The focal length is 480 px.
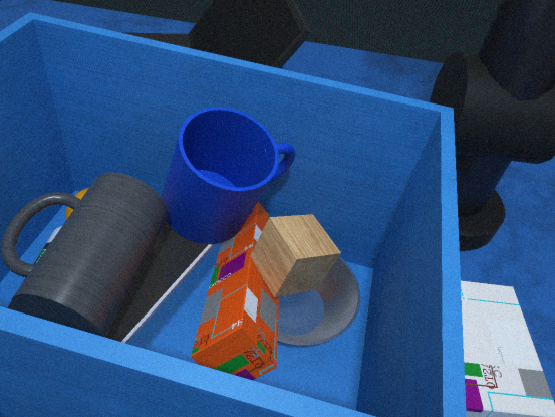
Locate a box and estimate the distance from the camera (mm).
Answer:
(239, 309), 324 mm

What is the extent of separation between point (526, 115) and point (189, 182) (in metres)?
0.347

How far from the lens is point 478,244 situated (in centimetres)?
60.2

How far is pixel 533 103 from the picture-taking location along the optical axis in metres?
0.489

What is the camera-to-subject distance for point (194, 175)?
359mm

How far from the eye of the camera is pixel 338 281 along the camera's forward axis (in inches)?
20.47

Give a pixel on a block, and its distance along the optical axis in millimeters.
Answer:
(294, 254), 343 millimeters

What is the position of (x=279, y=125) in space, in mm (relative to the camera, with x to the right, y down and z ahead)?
(2, -79, 462)

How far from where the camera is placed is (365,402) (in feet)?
1.343

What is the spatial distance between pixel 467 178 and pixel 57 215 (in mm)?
481

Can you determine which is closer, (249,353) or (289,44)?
(249,353)

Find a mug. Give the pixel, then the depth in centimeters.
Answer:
(87, 252), 32.3 centimeters

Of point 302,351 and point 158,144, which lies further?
point 158,144

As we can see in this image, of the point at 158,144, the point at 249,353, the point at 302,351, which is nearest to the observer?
the point at 249,353

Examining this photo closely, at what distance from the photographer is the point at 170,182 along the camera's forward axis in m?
0.398

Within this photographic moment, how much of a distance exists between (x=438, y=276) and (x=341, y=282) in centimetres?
22.9

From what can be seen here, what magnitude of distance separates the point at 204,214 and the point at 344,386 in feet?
0.712

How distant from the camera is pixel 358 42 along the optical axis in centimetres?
247.1

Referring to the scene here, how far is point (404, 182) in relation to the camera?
0.473 metres

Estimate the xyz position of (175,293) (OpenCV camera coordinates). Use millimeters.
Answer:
(-109, 91, 509)
